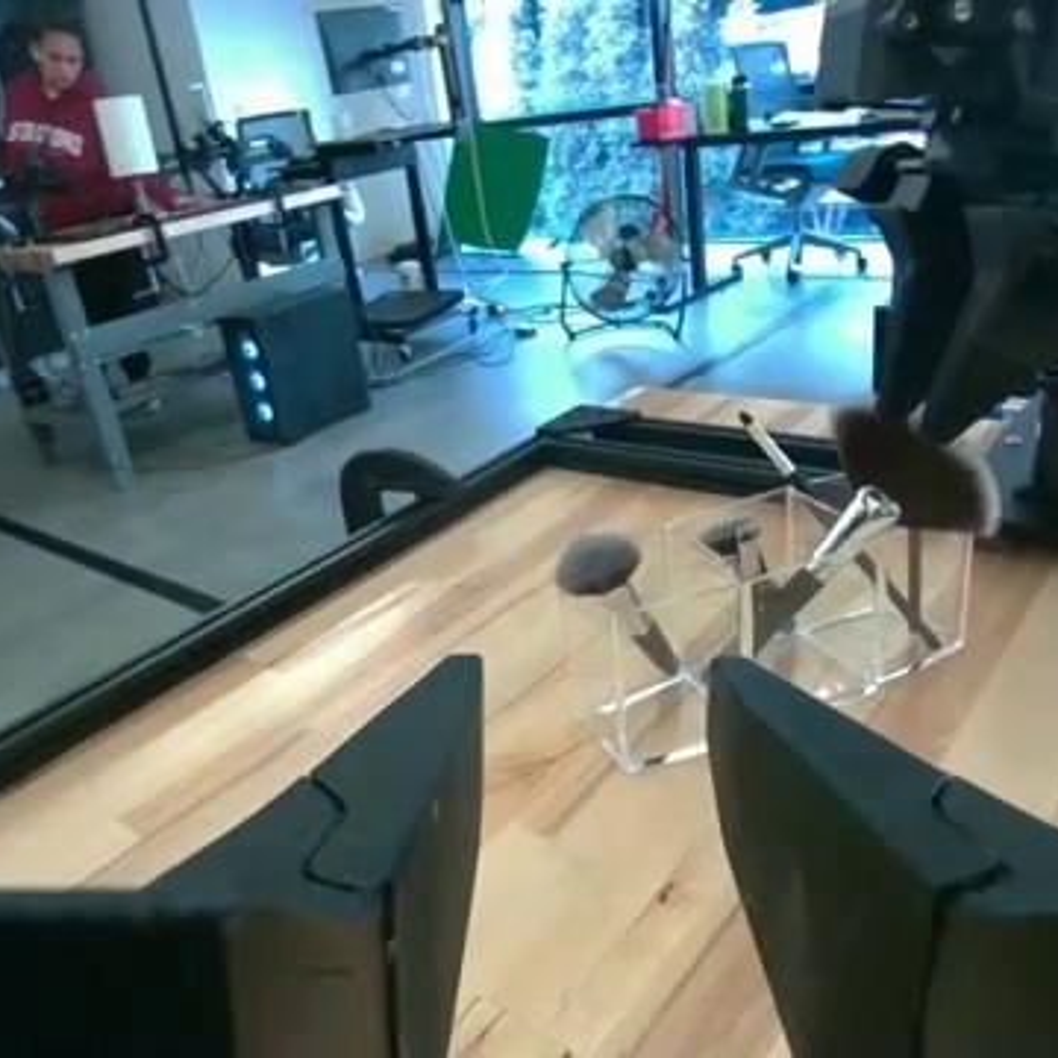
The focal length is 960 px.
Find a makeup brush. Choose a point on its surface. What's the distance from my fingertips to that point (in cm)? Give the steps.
Where the fingertips would meet: at (602, 705), depth ≈ 11.0 cm
Makeup brush: at (936, 480), depth ≈ 36.2 cm
Forward = object depth − fingertip depth = 36.2 − 11.0 = 25.2 cm
Right of the fingertips ≈ 15.1 cm
Down from the fingertips ≈ -4.1 cm
Straight-line distance = √(forward² + right² + down²) = √(25.2² + 15.1² + (-4.1)²) = 29.7 cm
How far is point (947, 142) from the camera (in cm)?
30.0
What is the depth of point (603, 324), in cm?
444.8
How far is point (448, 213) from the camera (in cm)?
499.0
